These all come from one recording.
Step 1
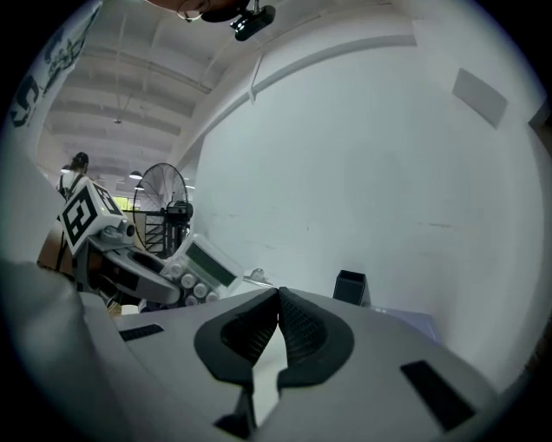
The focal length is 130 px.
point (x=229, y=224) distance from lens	93.6 cm
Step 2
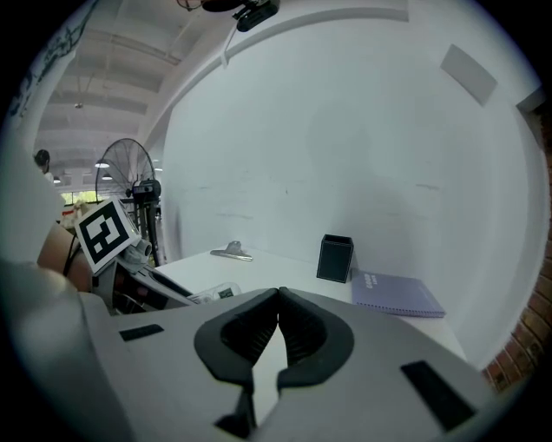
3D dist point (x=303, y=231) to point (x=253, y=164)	36.8 cm
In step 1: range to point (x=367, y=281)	38.8 cm
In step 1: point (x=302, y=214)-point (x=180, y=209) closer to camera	point (x=302, y=214)
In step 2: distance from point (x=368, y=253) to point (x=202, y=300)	46.6 cm
